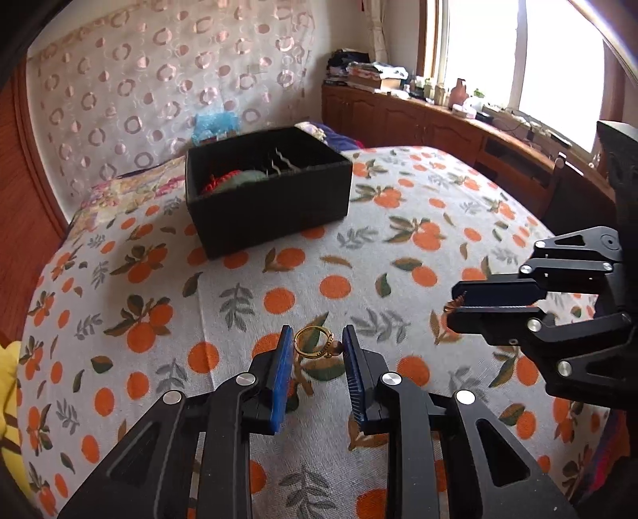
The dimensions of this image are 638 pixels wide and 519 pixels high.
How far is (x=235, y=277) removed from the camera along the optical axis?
6.79 inches

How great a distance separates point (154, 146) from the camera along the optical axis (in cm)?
140.8

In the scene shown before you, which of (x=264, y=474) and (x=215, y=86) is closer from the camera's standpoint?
(x=264, y=474)

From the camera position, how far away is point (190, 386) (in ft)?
0.39

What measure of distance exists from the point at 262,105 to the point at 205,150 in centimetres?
191.3

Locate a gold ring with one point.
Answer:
[315, 342]

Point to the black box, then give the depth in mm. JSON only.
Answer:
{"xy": [267, 200], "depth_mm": 168}

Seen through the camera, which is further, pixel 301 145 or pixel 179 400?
pixel 301 145

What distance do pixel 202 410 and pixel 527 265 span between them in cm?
17.2

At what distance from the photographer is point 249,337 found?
14.2cm

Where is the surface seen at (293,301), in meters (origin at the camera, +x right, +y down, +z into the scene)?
(-0.017, 0.020, 0.160)

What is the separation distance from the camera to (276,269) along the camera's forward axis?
0.18 m

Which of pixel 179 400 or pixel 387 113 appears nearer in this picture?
pixel 179 400

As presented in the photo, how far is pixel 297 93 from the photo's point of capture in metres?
1.69

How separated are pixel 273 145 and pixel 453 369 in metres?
0.27

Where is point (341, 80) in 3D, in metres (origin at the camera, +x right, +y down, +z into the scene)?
(0.187, -1.601, 1.599)

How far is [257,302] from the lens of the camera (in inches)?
6.24

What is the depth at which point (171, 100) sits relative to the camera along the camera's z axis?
1249 mm

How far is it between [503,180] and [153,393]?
4.628 ft
